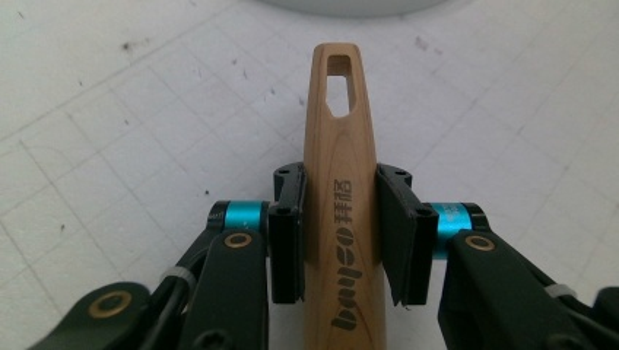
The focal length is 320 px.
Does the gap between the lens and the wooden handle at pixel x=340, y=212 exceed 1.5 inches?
yes
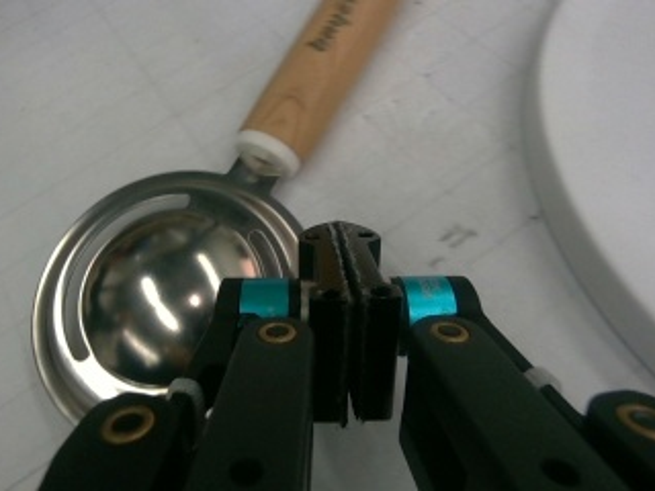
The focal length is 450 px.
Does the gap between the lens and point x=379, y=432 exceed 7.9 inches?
no
